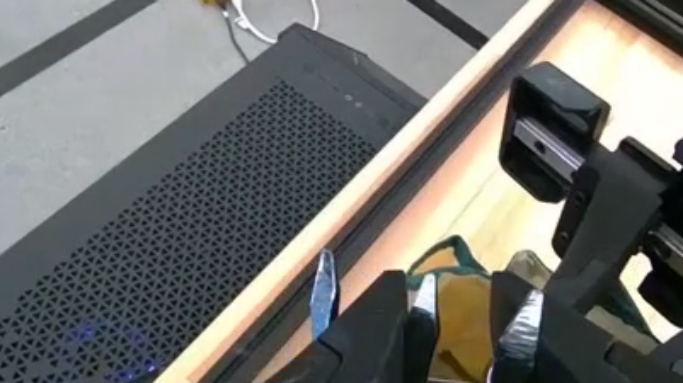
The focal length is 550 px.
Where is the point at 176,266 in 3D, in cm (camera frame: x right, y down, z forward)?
(-14.9, 6.9, 52.0)

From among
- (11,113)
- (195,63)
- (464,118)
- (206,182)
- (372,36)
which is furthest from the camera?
(372,36)

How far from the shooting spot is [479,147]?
42.2 cm

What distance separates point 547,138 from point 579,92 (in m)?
0.025

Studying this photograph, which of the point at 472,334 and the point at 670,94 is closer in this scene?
the point at 472,334

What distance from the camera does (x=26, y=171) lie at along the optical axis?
4.206 ft

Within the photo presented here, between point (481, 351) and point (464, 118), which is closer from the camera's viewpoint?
point (481, 351)

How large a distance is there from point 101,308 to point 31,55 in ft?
3.814

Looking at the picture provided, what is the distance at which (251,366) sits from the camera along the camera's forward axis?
1.043 ft

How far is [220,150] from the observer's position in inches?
22.96

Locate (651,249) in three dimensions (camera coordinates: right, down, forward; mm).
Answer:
(113, 21, 188)

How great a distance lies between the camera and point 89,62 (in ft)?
4.730

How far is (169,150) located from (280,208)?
12.7 centimetres

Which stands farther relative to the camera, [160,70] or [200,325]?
[160,70]

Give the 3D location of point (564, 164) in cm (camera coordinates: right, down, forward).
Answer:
(8.9, -1.1, 21.1)

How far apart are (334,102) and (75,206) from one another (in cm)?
28.0

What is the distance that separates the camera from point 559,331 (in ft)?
0.243

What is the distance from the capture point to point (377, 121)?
0.623 metres

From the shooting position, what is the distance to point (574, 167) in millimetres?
207

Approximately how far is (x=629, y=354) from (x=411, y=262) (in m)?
0.304

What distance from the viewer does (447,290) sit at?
207 mm

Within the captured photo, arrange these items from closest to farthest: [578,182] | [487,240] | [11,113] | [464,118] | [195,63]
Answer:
[578,182], [487,240], [464,118], [11,113], [195,63]

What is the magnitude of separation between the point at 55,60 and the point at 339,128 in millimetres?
1102
